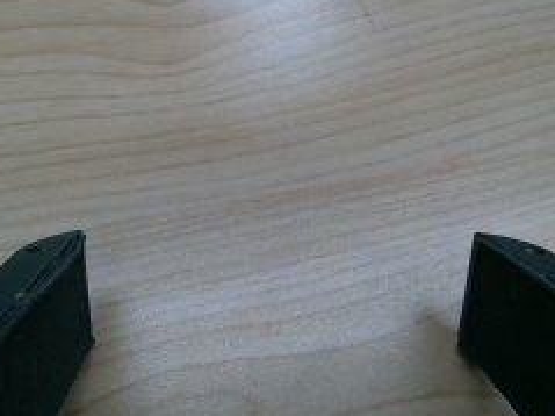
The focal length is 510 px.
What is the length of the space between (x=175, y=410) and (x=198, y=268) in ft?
0.101

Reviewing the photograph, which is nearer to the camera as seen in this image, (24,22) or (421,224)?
(421,224)

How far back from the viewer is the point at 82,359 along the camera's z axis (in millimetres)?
94

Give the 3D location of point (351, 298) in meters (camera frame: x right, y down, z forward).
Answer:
(0.016, 0.020, 0.111)

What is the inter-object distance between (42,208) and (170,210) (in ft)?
0.100

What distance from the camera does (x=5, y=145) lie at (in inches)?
4.87

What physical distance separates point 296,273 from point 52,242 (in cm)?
5.3

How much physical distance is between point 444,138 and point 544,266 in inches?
2.43

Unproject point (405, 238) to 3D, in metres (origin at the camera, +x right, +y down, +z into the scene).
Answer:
(0.029, 0.007, 0.120)

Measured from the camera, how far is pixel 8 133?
12.5cm

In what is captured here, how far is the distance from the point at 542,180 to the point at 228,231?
0.258 feet

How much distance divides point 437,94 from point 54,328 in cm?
11.5

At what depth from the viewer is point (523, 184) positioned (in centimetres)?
13.0

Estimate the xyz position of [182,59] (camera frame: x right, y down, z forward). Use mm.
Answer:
(-27, -42, 143)

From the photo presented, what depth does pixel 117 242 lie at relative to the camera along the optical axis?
11.3cm

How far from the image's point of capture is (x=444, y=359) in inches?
4.16

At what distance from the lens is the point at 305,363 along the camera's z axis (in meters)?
0.103

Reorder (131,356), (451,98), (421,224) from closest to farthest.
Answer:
(131,356) → (421,224) → (451,98)

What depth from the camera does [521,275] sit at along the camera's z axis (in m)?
0.079

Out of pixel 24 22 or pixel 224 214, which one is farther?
pixel 24 22

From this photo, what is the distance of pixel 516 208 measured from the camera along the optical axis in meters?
0.126

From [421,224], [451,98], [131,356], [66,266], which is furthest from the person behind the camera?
[451,98]

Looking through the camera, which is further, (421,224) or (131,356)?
(421,224)
